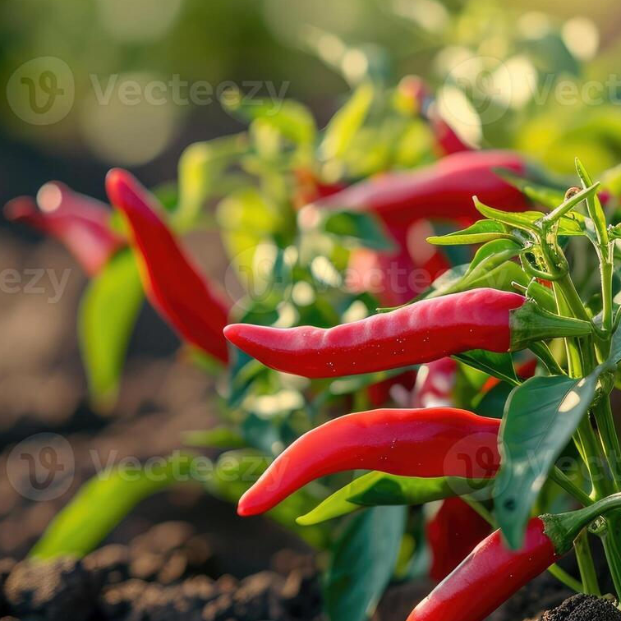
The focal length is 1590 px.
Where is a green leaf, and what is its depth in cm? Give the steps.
Position in the image: (389, 495)
Endpoints: (297, 519), (485, 480)
Apparent span = sqrt((485 - 297)**2 + (519 - 480)**2) = 192 px
True span ~ 5.1 cm
Distance = focal length * true span / apparent span = 1590 * 5.1 / 192 = 42.2 cm
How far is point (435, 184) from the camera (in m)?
0.530
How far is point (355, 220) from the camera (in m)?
0.535
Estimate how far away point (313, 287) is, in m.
0.543
